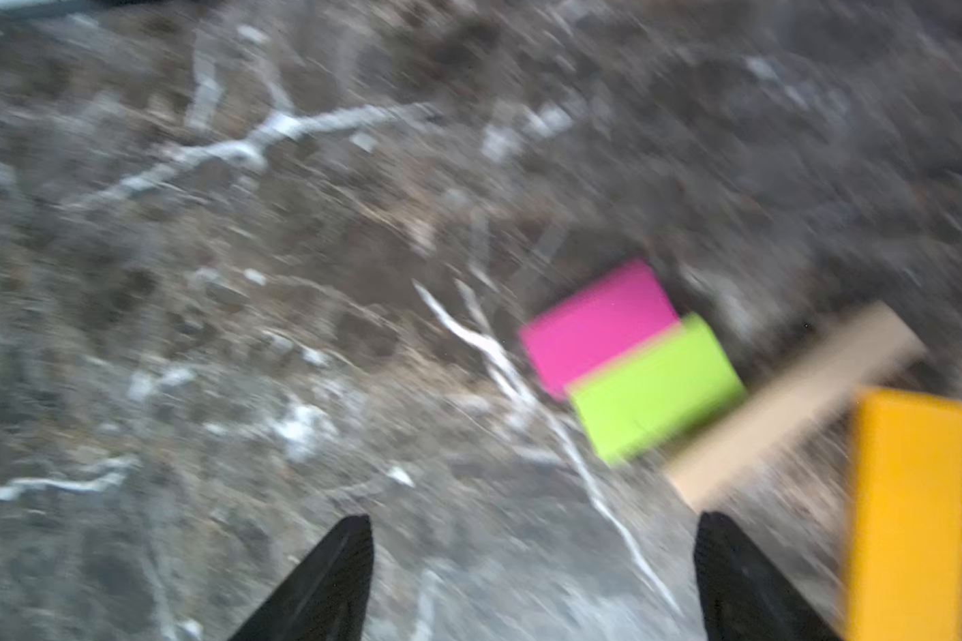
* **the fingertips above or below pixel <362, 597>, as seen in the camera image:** above
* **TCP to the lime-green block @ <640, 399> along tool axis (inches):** 3
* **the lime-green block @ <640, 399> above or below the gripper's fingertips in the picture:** above
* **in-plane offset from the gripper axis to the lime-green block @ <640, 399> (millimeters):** right: 43 and down: 35
